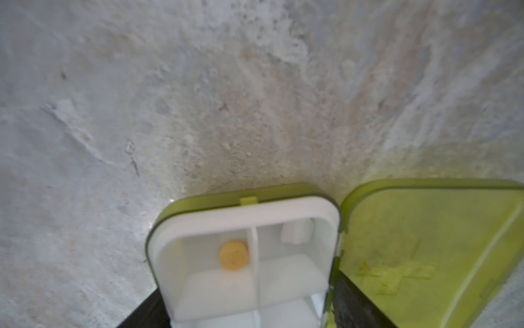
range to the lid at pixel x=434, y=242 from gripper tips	9.0 centimetres.
